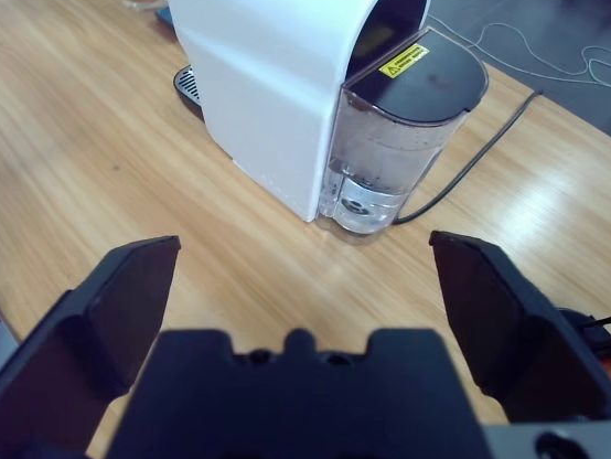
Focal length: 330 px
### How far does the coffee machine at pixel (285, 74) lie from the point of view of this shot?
around 0.243 m

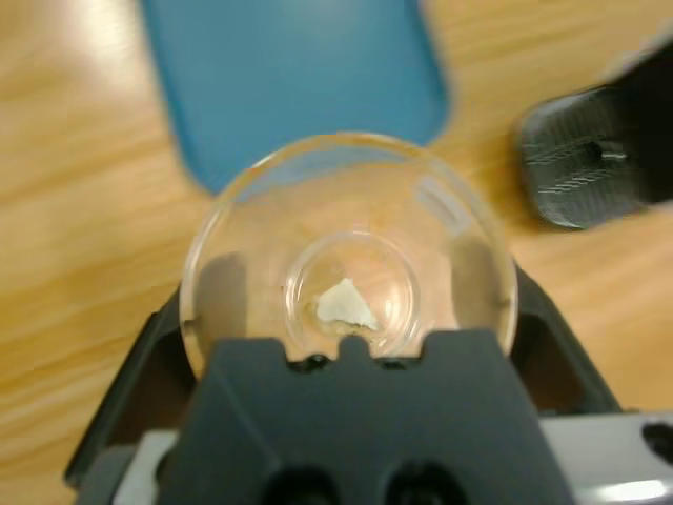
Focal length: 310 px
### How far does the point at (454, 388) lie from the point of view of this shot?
around 0.047 m

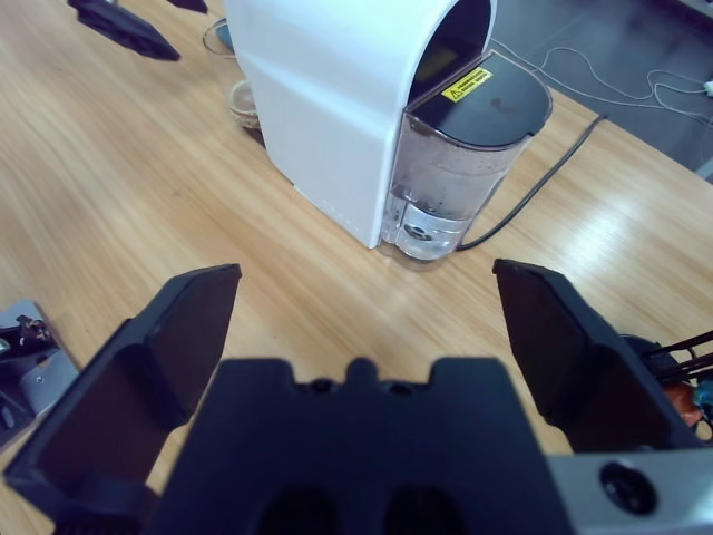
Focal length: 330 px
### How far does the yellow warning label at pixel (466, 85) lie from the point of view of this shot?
around 0.224 m

